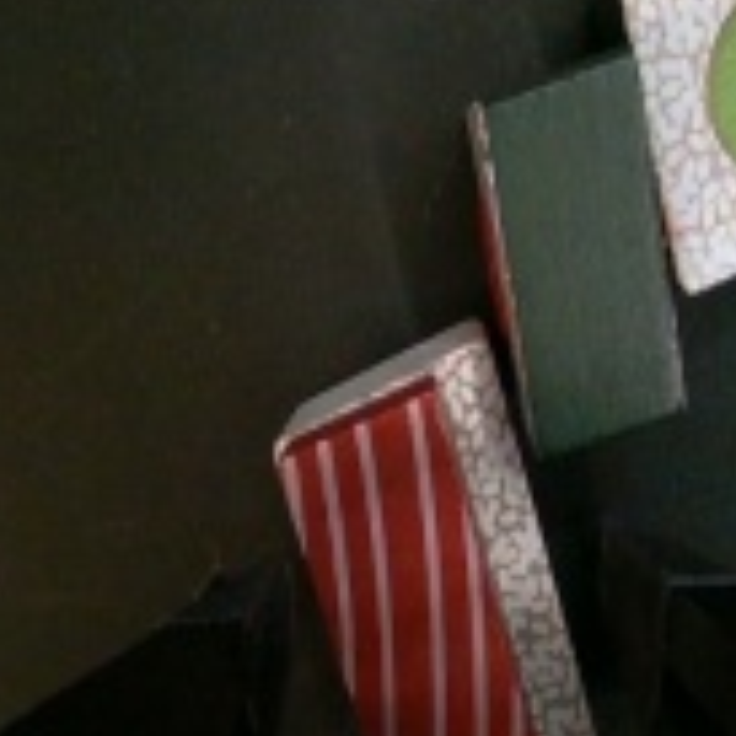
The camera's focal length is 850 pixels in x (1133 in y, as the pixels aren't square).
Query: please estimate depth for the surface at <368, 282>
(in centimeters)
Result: 15.9 centimeters.
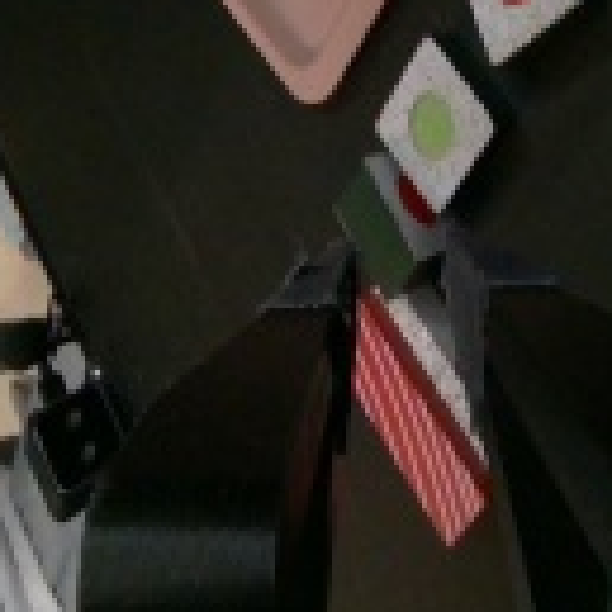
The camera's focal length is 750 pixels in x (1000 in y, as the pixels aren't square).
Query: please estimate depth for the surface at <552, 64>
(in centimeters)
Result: 26.3 centimeters.
